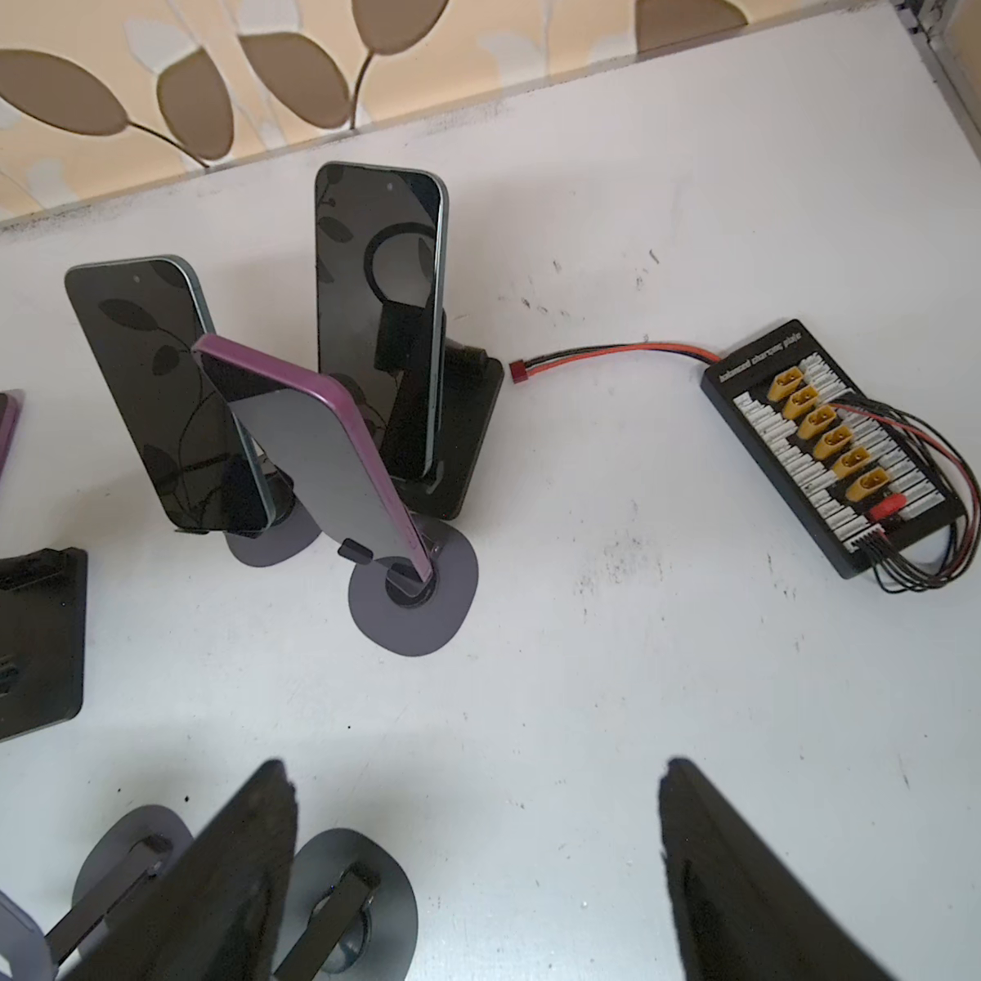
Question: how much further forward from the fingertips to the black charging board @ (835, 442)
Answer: 0.23 meters

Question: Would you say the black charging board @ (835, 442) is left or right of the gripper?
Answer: Right

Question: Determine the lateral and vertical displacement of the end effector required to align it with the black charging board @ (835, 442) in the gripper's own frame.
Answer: Right: 0.21 meters / down: 0.04 meters

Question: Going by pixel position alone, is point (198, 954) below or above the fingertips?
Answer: Below

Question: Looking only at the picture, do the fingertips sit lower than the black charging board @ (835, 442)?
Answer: Yes

